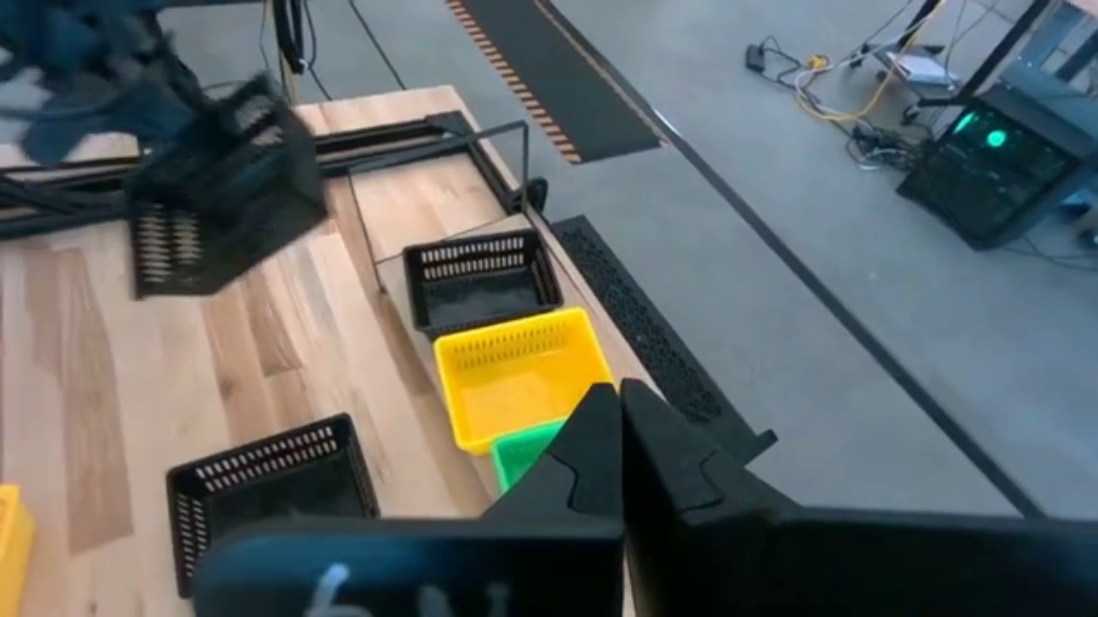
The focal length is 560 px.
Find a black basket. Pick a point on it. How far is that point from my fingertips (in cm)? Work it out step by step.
Where the fingertips would meet: pixel (610, 407), depth: about 10.9 cm
Black basket: pixel (482, 280), depth: about 68.2 cm
Forward = object depth - fingertip depth = 68.2 - 10.9 = 57.3 cm
Right of the fingertips: about -10.0 cm
Down from the fingertips: about -5.8 cm
Straight-line distance = sqrt(forward^2 + right^2 + down^2) = sqrt(57.3^2 + (-10.0)^2 + (-5.8)^2) = 58.5 cm
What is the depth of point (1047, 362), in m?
2.03
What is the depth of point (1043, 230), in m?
2.51
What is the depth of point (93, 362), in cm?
57.9
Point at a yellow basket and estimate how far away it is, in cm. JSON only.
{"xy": [520, 367], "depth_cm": 60.5}
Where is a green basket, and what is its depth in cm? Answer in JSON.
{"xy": [517, 448], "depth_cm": 49.6}
